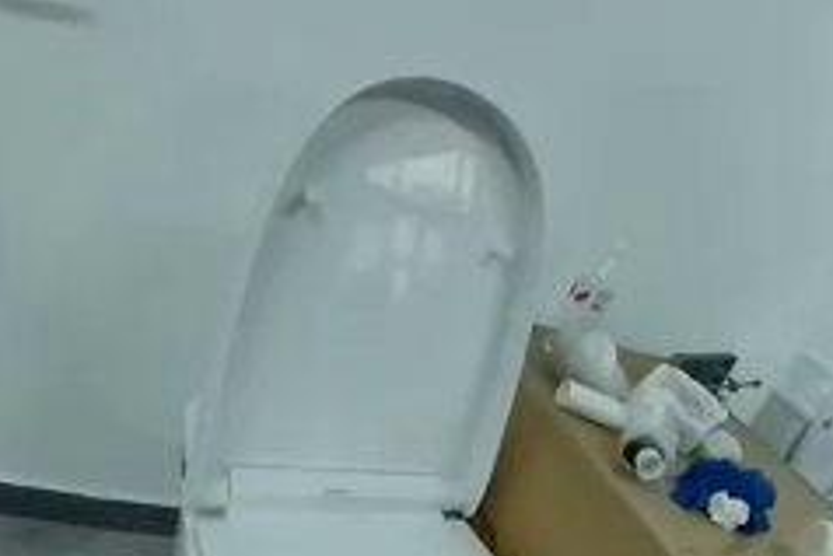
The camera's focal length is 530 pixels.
The physical length of the lid at column 365, row 375 comes to roughly 51.0 cm.
